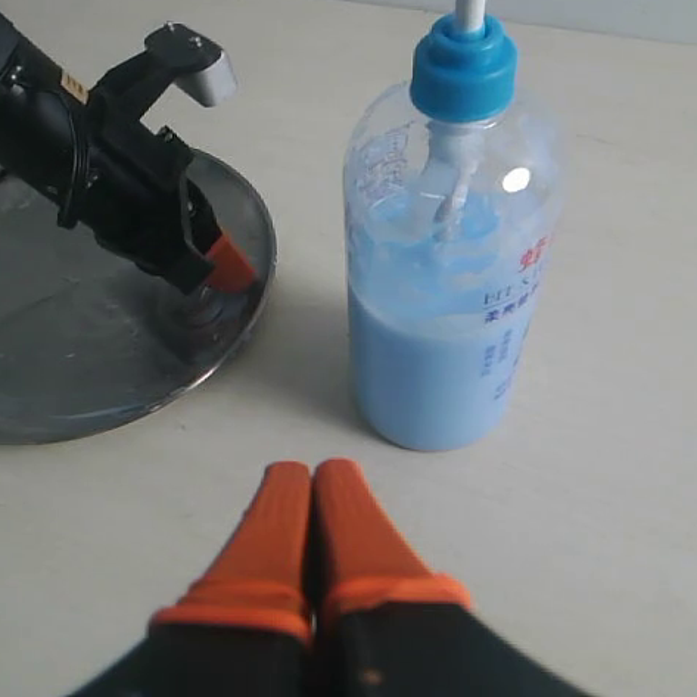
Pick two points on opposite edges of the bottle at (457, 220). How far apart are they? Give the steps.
Real span ≈ 8.0 cm
Edges: (345, 220), (554, 220)
Span in pixels = 554 − 345 = 209 px
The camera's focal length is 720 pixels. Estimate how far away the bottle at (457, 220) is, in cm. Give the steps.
Depth = focal length × real span ÷ span in pixels = 720 × 8.0 ÷ 209 = 27.6 cm
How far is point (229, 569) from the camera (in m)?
0.084
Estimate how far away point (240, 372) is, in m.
0.431
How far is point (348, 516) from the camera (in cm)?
9.6
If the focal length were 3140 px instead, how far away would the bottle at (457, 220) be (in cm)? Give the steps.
Depth = focal length × real span ÷ span in pixels = 3140 × 8.0 ÷ 209 = 120.2 cm
